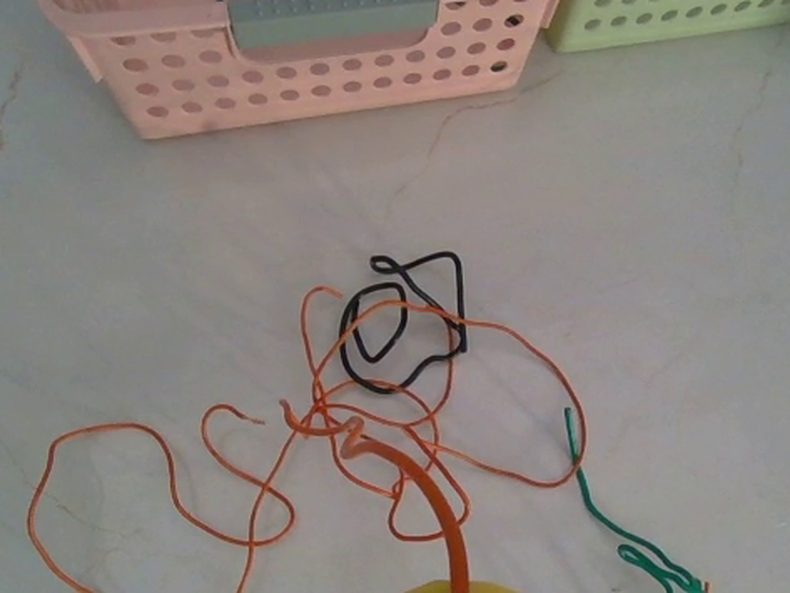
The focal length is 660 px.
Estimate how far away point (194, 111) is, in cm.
29.6
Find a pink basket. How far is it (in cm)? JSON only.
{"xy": [151, 34], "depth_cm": 24.5}
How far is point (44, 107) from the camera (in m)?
0.31
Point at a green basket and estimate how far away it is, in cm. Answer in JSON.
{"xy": [610, 9], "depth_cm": 32.2}
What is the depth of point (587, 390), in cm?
30.5
